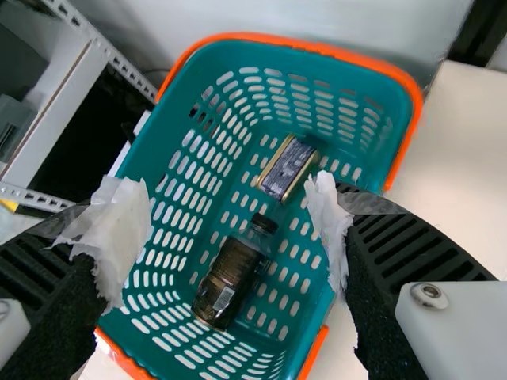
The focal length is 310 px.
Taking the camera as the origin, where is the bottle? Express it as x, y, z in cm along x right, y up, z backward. (-1.3, -9.6, -41.4)
